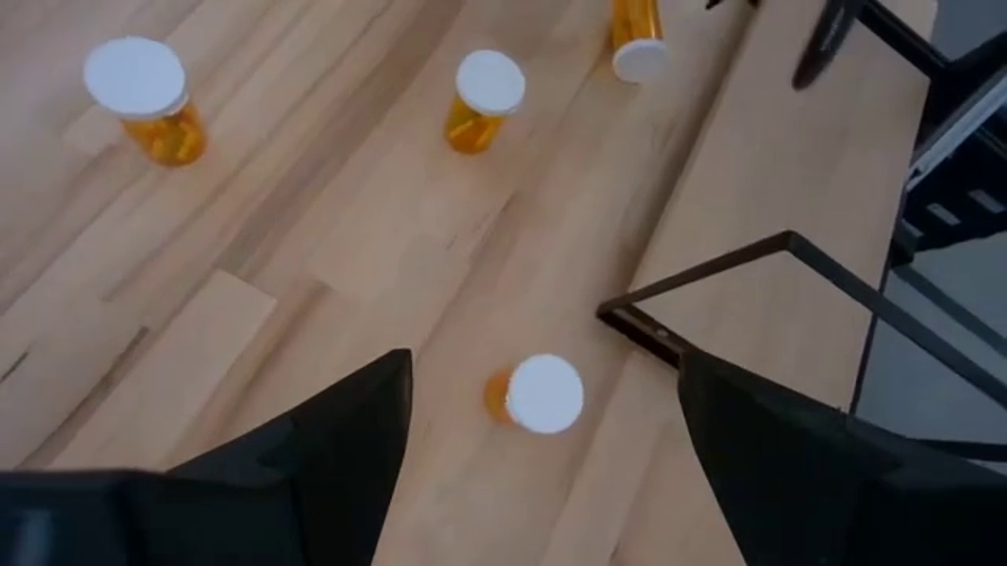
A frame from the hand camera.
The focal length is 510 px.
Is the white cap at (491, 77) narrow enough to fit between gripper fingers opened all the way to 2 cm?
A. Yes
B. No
B. No
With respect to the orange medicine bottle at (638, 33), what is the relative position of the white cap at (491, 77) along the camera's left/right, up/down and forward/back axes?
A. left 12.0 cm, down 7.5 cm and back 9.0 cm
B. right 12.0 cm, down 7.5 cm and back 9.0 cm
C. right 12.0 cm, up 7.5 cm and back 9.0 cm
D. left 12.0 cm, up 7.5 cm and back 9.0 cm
A. left 12.0 cm, down 7.5 cm and back 9.0 cm
